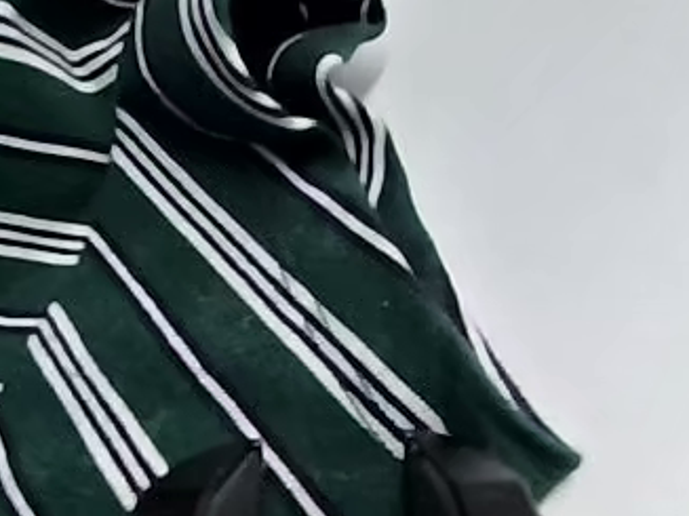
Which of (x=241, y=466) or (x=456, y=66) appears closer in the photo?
(x=241, y=466)

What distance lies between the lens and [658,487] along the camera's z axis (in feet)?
0.296

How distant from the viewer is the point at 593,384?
10.1cm

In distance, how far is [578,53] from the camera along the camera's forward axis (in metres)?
0.133

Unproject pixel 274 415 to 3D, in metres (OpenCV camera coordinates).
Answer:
(-0.012, 0.027, 0.106)

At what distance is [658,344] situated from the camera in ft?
0.331

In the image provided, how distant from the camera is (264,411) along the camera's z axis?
4.22 inches

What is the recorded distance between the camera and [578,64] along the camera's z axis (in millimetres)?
132

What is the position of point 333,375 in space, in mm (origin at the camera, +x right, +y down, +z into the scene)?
(-2, 20, 107)

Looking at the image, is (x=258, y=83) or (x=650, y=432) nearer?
(x=650, y=432)

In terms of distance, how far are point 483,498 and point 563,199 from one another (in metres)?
0.067

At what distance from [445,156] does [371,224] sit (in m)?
0.026

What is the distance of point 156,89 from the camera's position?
0.137 metres

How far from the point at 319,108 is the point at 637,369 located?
0.073 m

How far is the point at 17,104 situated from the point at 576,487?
0.138 m

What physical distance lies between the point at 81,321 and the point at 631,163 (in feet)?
0.355

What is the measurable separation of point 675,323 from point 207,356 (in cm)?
8.0

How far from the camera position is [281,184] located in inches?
4.95

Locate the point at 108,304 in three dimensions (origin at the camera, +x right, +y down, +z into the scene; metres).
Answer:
(-0.047, 0.009, 0.128)

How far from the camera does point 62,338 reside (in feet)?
0.420
